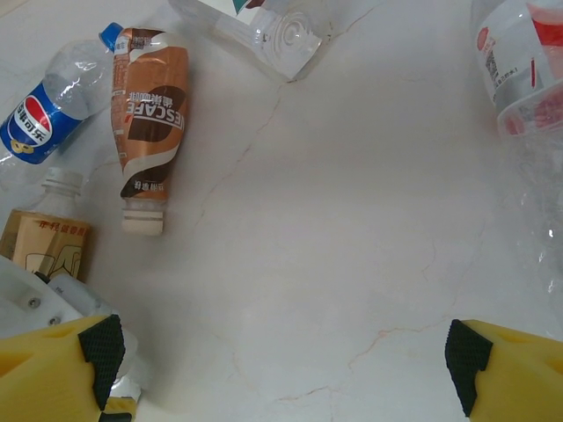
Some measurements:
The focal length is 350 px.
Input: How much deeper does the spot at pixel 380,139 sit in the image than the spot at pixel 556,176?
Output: Something like 4.8 cm.
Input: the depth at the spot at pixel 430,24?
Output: It's about 22.6 cm away.
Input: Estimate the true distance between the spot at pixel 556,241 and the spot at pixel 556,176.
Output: Straight line: 3.4 cm.
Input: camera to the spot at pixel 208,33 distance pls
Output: 32.0 cm.
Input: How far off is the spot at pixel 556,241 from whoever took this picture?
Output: Estimated at 17.5 cm.
